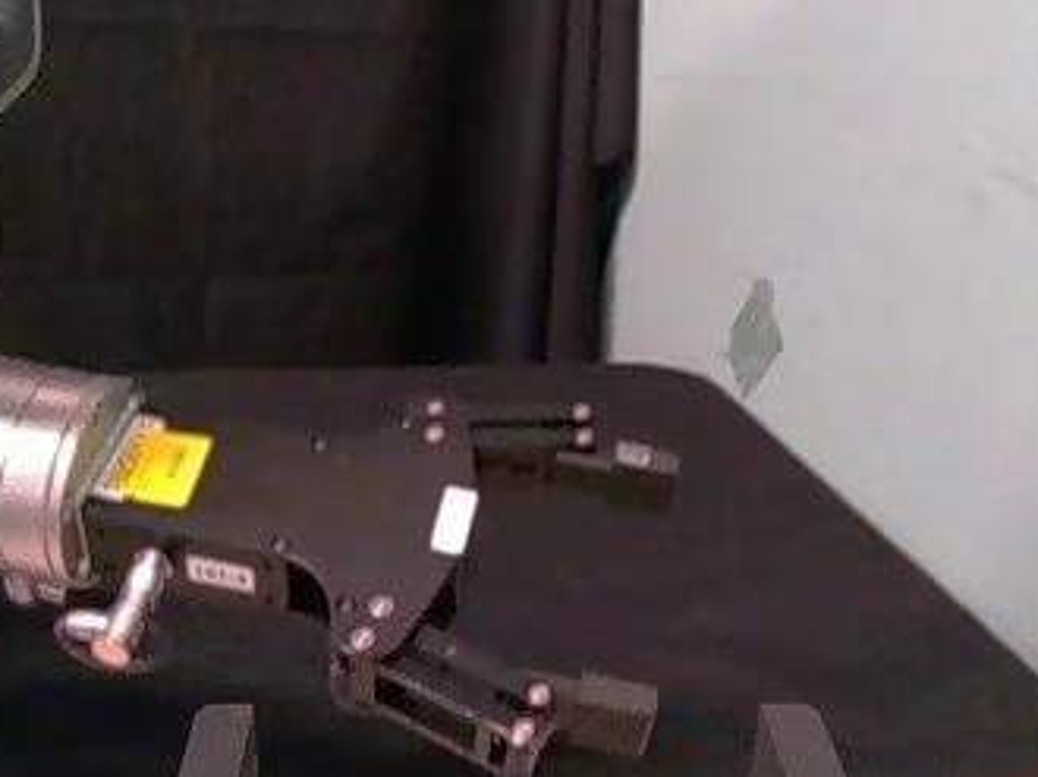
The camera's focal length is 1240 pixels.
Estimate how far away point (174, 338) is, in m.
0.933
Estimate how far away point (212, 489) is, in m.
0.322
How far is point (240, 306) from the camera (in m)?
0.948
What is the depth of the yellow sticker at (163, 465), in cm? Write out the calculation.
Physical span ≈ 2.2 cm
Edges: (123, 452), (200, 478)
Apparent span = √((200 - 123)² + (478 - 452)²) = 81 px
Depth = focal length · physical span / apparent span = 1240 · 2.2 / 81 = 33.7 cm
